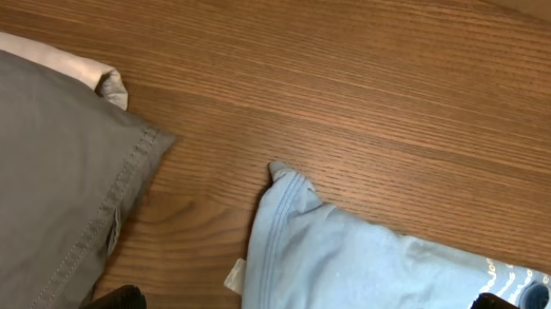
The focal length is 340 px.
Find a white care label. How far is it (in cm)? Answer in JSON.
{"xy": [234, 282], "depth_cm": 29.1}
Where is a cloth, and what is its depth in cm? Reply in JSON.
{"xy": [361, 293], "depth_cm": 29.3}
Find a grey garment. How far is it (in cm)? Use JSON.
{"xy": [65, 152], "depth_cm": 21.7}
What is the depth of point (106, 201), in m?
0.224
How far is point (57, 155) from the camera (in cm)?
21.5
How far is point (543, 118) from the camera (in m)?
0.348
